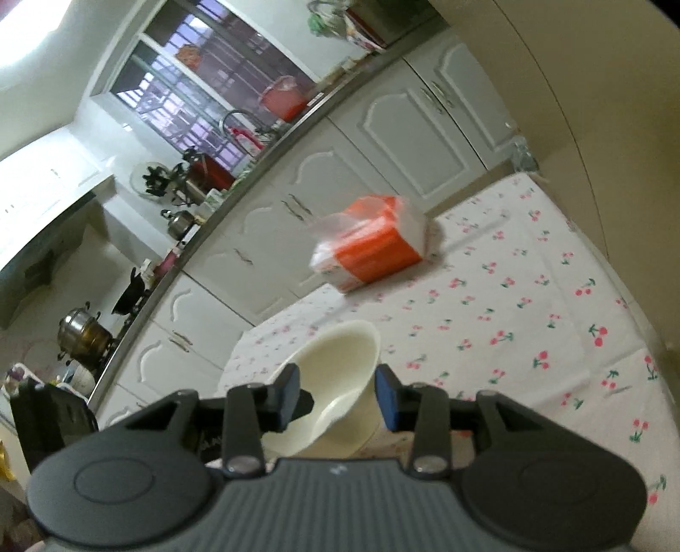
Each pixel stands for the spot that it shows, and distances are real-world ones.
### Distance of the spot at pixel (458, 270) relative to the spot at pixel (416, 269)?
Approximately 2.1 inches.

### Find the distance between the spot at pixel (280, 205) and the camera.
Approximately 50.8 inches.

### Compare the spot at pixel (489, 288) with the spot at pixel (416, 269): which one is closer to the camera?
The spot at pixel (489, 288).

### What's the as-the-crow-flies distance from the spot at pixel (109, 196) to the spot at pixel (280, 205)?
Approximately 49.6 inches.

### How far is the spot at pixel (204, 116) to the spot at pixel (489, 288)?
Approximately 74.4 inches.

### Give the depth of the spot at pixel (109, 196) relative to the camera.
Approximately 60.5 inches.

